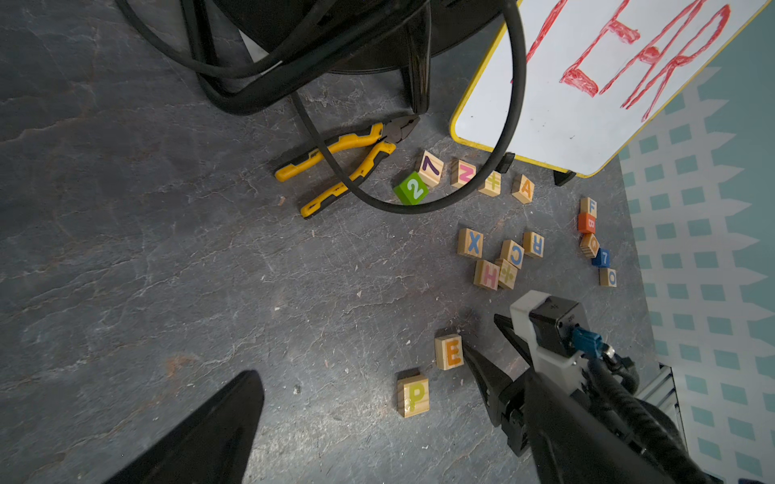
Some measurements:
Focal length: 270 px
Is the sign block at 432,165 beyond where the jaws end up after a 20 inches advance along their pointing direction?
Nope.

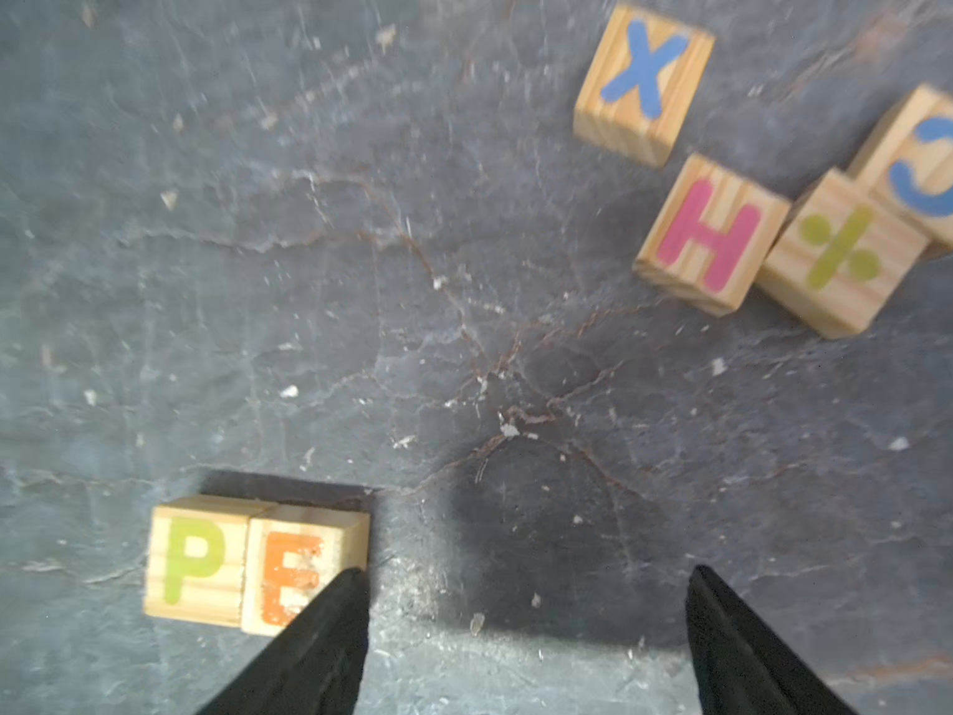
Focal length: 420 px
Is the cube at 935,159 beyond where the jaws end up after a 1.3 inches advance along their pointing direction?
Yep.

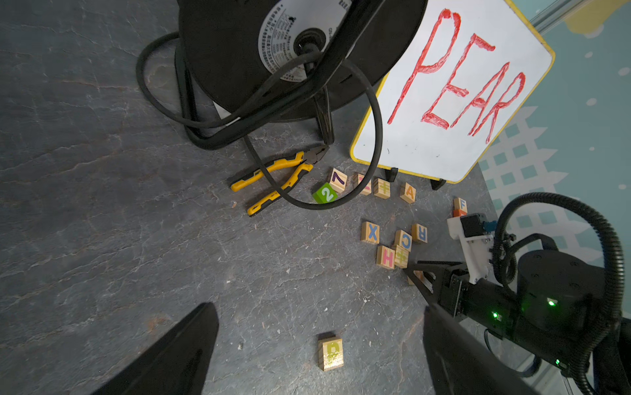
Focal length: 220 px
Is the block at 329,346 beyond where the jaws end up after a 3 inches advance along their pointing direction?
Yep.

